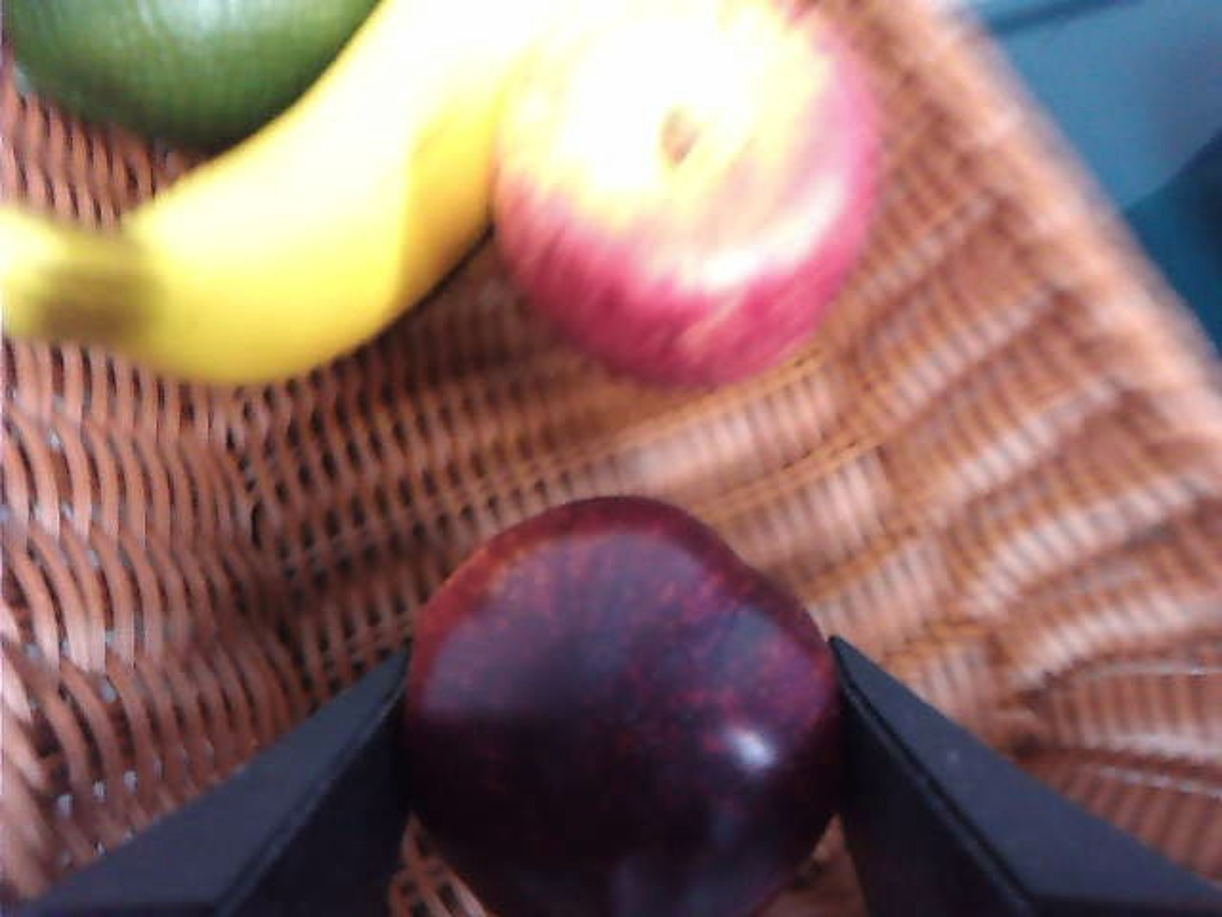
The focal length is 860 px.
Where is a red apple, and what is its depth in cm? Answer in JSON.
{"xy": [684, 186], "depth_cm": 14.0}
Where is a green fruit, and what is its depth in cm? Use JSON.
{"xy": [184, 71], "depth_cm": 17.3}
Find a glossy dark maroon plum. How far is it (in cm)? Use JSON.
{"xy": [625, 707], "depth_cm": 9.2}
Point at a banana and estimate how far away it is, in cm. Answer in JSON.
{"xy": [302, 237], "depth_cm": 14.9}
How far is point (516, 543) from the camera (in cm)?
10.9
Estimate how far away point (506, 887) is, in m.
0.095
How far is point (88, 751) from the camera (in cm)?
12.4
